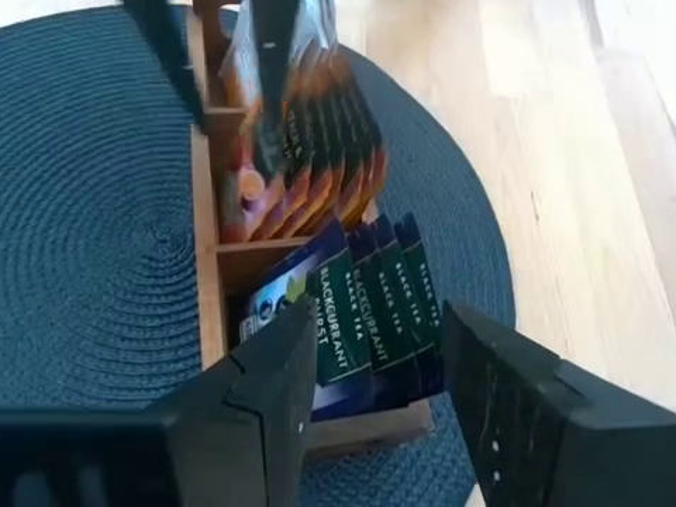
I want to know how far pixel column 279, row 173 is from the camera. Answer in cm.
Roughly 19.1 cm.
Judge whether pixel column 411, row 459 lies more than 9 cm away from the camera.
Yes.
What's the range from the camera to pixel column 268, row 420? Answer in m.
Roughly 0.062 m.
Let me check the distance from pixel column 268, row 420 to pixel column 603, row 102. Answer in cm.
Roughly 37.8 cm.
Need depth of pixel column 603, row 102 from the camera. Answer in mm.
Roughly 344 mm.
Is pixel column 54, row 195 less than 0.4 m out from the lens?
Yes.
